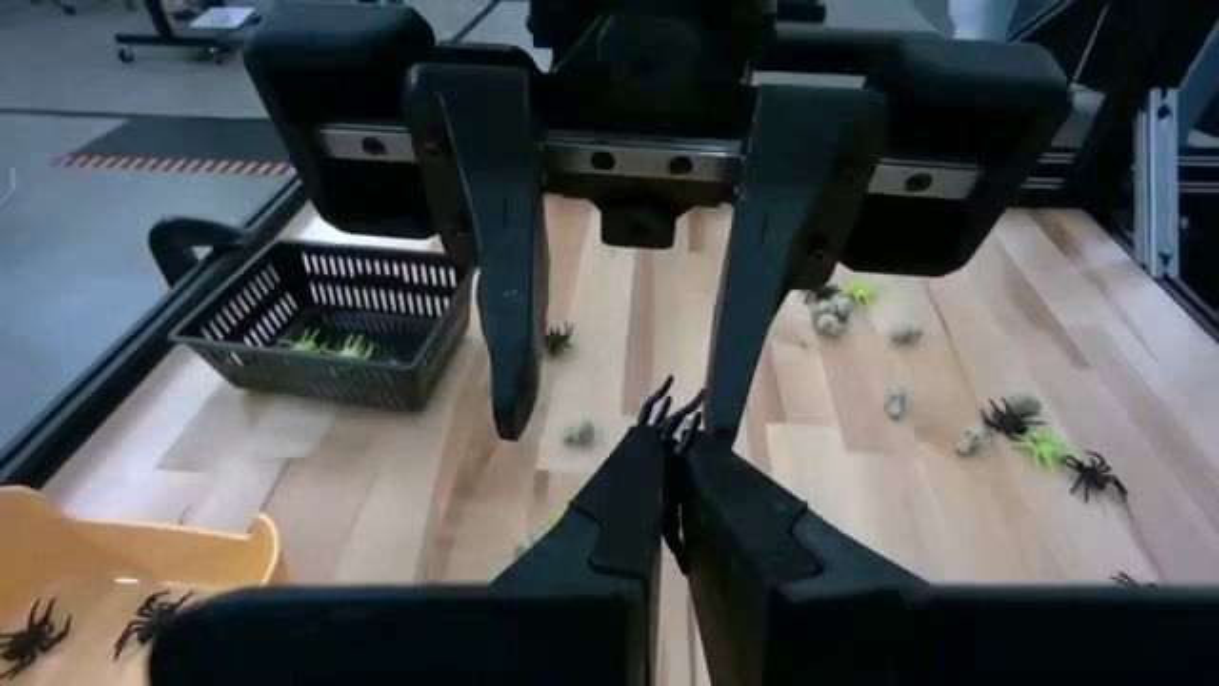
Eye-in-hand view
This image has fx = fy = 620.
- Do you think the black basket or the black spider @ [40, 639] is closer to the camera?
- The black spider
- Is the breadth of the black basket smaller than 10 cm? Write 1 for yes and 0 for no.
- 0
